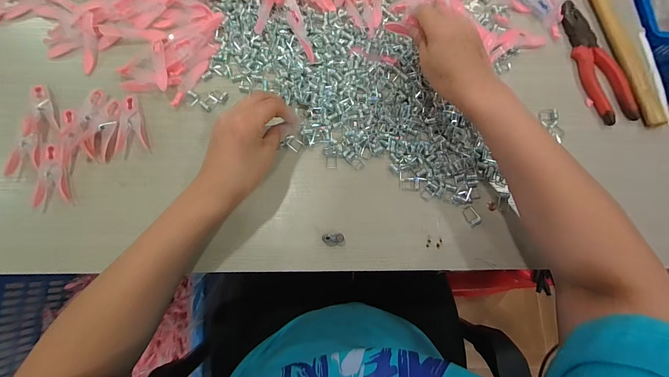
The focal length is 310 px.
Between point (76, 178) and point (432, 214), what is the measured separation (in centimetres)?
41.8

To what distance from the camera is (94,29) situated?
0.395m

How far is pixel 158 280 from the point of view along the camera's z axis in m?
0.286

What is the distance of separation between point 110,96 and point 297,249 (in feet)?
0.978

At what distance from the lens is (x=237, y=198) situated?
30.4 cm

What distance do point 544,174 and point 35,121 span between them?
54.9cm

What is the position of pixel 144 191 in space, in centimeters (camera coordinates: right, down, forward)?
(-22.8, 0.4, 36.8)

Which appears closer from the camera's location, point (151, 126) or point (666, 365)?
point (666, 365)

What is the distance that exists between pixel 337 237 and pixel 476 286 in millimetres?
625

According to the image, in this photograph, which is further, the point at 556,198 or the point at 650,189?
the point at 650,189

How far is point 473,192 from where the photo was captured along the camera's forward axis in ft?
1.226

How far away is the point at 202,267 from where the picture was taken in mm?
339

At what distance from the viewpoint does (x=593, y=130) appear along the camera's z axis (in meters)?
0.410

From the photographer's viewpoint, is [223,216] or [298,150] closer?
[223,216]

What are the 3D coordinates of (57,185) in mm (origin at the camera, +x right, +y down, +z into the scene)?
(-313, -3, 347)

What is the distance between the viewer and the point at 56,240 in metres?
0.354

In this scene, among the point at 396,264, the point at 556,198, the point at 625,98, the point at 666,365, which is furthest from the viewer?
the point at 625,98

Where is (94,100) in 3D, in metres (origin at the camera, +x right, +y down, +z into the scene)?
(-0.288, -0.105, 0.367)

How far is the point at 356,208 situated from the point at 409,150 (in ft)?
0.322

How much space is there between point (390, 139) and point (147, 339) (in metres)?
0.338

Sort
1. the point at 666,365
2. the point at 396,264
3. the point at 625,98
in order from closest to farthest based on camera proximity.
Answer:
the point at 666,365
the point at 396,264
the point at 625,98

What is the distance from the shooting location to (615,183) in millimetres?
417

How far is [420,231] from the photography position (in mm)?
362
